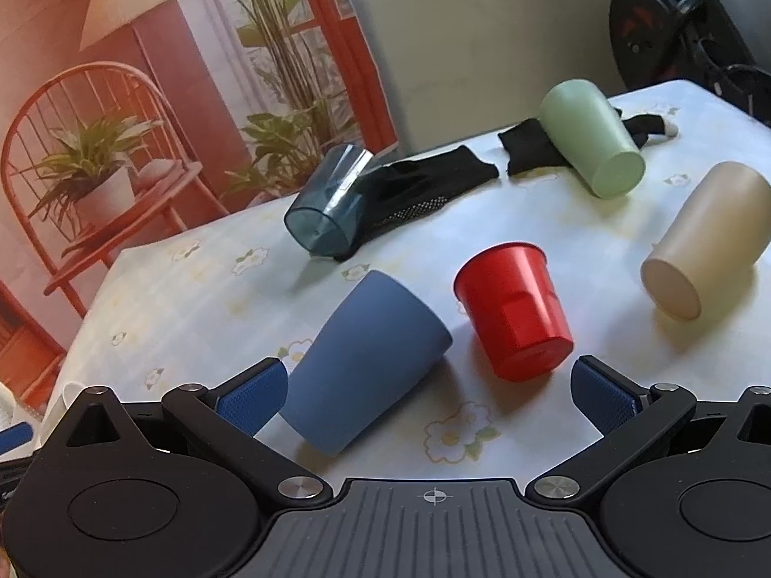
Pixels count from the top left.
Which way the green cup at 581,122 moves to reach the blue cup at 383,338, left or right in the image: left.
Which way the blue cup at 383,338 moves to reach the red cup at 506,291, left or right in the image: right.
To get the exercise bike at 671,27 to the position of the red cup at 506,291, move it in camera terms 0.551 meters left, 0.590 meters down and 0.609 meters back.
